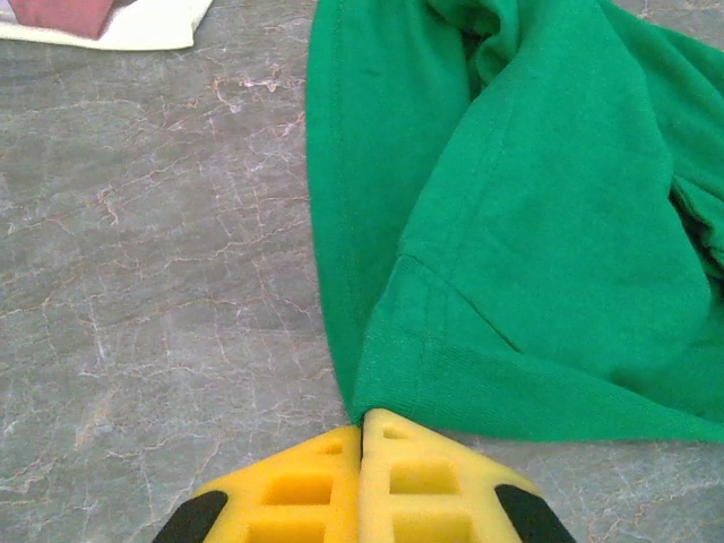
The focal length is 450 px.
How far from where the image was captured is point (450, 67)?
24.1cm

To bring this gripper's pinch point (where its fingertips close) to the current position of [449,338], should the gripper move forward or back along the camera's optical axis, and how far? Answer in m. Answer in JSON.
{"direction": "forward", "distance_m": 0.046}

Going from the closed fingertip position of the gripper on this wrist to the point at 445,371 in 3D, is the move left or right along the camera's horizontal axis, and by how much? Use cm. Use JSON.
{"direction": "right", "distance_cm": 2.6}

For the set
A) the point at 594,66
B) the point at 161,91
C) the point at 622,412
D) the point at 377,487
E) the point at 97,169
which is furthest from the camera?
the point at 161,91

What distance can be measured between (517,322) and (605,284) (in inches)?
1.80

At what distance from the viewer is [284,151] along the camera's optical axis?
0.772 ft

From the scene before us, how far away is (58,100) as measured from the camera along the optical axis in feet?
0.796

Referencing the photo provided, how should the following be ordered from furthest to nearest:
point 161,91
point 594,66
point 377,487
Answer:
point 161,91 > point 594,66 > point 377,487

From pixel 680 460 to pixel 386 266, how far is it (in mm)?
147

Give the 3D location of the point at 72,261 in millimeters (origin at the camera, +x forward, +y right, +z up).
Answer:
(207, -133, 5)

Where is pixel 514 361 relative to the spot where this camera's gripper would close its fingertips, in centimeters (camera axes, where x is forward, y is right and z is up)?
(5.5, 5.2, 0.5)

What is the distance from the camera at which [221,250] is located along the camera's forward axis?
0.212 meters

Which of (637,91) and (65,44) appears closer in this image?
(637,91)

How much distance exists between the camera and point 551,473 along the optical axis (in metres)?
0.180

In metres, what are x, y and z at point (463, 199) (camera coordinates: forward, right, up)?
(0.160, 0.038, 0.026)

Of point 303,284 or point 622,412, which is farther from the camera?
point 303,284

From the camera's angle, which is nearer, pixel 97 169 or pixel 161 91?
pixel 97 169

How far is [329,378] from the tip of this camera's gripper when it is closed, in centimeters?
9.9

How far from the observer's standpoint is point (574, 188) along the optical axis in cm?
17.8

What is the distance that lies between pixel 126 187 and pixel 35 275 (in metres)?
0.058

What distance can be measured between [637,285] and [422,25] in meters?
0.180

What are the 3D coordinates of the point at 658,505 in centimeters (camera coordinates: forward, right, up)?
(17.7, 12.1, -9.3)

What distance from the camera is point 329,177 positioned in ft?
0.721

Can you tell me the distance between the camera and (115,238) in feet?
0.696

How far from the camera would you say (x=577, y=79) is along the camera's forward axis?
0.192m

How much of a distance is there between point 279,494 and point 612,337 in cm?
14.7

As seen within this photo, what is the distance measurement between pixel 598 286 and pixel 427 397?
0.291 feet
